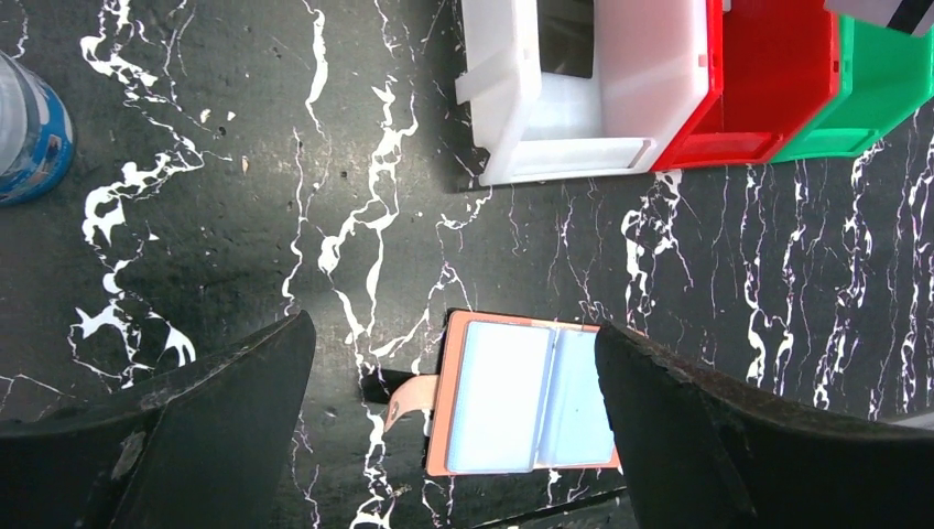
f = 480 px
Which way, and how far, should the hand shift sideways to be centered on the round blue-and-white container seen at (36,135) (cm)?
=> left: 15.6 cm
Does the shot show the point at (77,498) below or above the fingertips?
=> below
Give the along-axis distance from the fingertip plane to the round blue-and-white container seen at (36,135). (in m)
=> 0.070 m
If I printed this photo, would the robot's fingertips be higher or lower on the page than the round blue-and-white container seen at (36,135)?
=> lower
